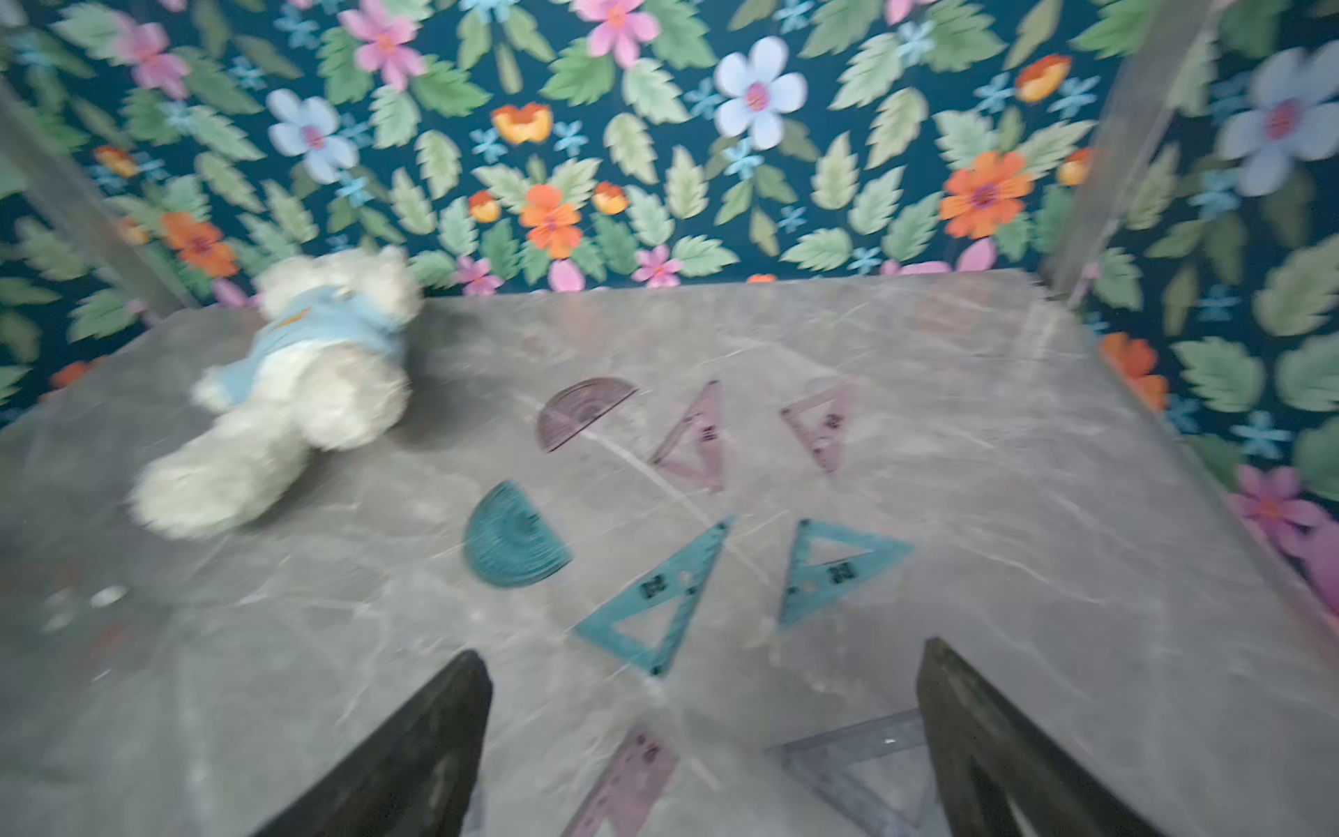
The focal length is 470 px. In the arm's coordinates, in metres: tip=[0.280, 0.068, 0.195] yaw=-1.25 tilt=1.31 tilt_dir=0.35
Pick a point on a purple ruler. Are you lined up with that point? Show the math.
Purple ruler: pixel (634, 780)
Where the gripper would land if lowered straight down: below the picture
Gap right in the picture ≈ -0.051 m
Gap up in the picture ≈ 0.024 m
Picture right, in the arm's axes = (cos(yaw), sin(yaw)) = (cos(-1.25), sin(-1.25)) = (0.315, -0.949)
Picture up, in the arm's axes = (-sin(yaw), cos(yaw)) = (0.949, 0.315)
Move = gap right × picture right + gap up × picture up = -0.051 × (0.315, -0.949) + 0.024 × (0.949, 0.315) = (0.007, 0.056) m
Target = tip + move = (0.280, 0.068) + (0.007, 0.056) = (0.287, 0.124) m
Distance to move = √(0.007² + 0.056²) = 0.056 m
Lined up (within 0.02 m)? 0.056 ≥ 0.02, so no
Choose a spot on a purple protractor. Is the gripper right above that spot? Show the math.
Purple protractor: pixel (588, 399)
Where the gripper would land if lowered straight down: below the picture
Gap right in the picture ≈ -0.119 m
Gap up in the picture ≈ 0.300 m
Picture right, in the arm's axes = (cos(yaw), sin(yaw)) = (cos(-1.25), sin(-1.25)) = (0.315, -0.949)
Picture up, in the arm's axes = (-sin(yaw), cos(yaw)) = (0.949, 0.315)
Move = gap right × picture right + gap up × picture up = -0.119 × (0.315, -0.949) + 0.300 × (0.949, 0.315) = (0.247, 0.207) m
Target = tip + move = (0.280, 0.068) + (0.247, 0.207) = (0.527, 0.275) m
Distance to move = √(0.247² + 0.207²) = 0.322 m
Lined up (within 0.02 m)? 0.322 ≥ 0.02, so no
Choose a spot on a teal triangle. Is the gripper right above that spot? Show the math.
Teal triangle: pixel (676, 582)
Where the gripper would land if lowered straight down: below the picture
Gap right in the picture ≈ -0.030 m
Gap up in the picture ≈ 0.124 m
Picture right, in the arm's axes = (cos(yaw), sin(yaw)) = (cos(-1.25), sin(-1.25)) = (0.315, -0.949)
Picture up, in the arm's axes = (-sin(yaw), cos(yaw)) = (0.949, 0.315)
Move = gap right × picture right + gap up × picture up = -0.030 × (0.315, -0.949) + 0.124 × (0.949, 0.315) = (0.108, 0.068) m
Target = tip + move = (0.280, 0.068) + (0.108, 0.068) = (0.388, 0.136) m
Distance to move = √(0.108² + 0.068²) = 0.128 m
Lined up (within 0.02 m)? 0.128 ≥ 0.02, so no
